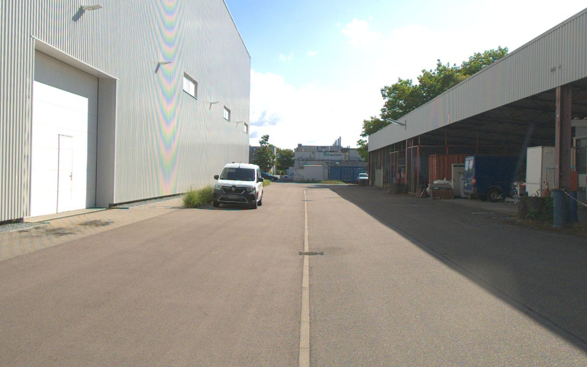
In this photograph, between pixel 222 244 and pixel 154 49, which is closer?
pixel 222 244

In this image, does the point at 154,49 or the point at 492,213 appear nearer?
the point at 492,213

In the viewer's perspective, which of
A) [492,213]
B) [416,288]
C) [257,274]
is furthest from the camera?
[492,213]

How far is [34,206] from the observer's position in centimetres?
1648

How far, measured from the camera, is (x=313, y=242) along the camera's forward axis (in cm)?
1379

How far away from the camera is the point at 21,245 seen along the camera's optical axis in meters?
11.1

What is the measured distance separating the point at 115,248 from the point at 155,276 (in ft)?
9.86

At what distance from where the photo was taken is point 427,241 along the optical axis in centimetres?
1315

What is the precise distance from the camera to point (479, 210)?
894 inches

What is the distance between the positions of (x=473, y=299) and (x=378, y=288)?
4.55 feet

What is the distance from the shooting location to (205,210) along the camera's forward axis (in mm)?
22244

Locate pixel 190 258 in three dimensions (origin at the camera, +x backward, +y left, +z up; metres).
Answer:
(-10.53, 1.82, -1.26)

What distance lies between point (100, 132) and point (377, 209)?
11.2 meters

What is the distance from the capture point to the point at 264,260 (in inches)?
421

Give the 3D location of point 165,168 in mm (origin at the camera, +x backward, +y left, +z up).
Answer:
(-28575, 6168, 715)

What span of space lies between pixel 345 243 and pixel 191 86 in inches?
956

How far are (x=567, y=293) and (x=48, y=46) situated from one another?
45.0 feet

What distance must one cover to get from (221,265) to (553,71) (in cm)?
1272

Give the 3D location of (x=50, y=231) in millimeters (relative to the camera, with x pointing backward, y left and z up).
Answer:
(-13376, 5429, -1027)

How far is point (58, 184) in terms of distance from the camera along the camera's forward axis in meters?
17.9

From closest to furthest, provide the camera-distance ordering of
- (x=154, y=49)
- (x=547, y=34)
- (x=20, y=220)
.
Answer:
(x=20, y=220), (x=547, y=34), (x=154, y=49)

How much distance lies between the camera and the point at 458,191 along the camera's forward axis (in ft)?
113

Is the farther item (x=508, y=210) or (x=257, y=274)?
(x=508, y=210)
